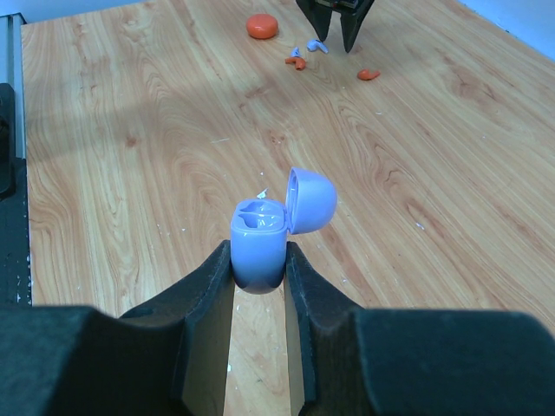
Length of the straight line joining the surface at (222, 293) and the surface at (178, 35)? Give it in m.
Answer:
0.537
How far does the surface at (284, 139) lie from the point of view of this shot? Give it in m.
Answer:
0.397
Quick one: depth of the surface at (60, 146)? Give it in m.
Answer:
0.392
